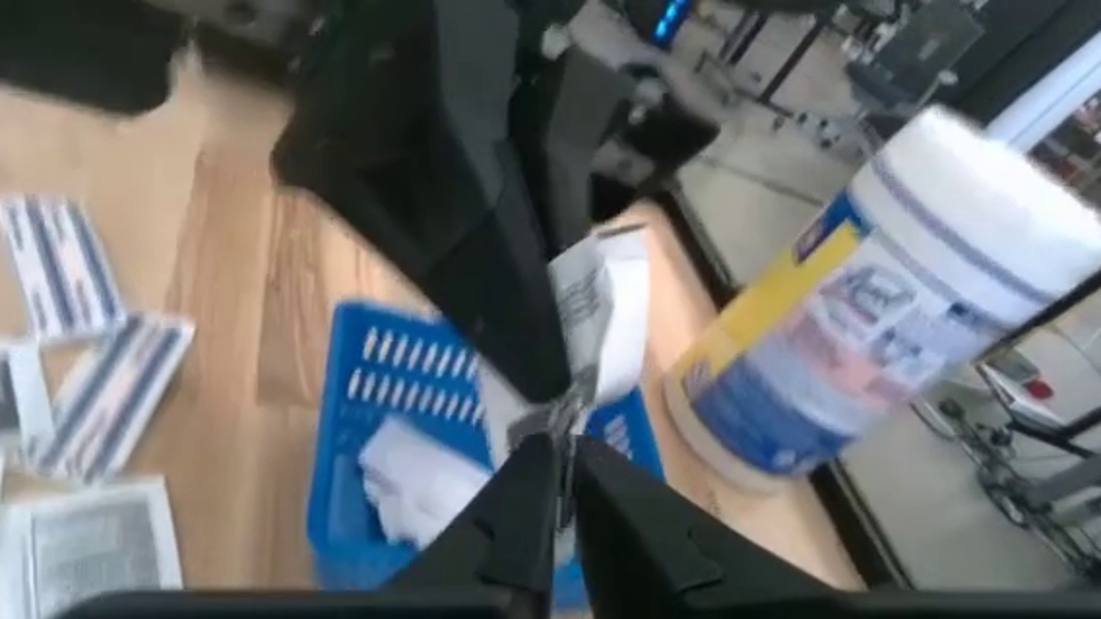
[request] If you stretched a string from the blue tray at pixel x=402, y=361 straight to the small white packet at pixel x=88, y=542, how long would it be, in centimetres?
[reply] 13.7 centimetres
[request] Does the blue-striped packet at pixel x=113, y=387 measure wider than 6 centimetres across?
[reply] No
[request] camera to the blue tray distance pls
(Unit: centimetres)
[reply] 28.9 centimetres
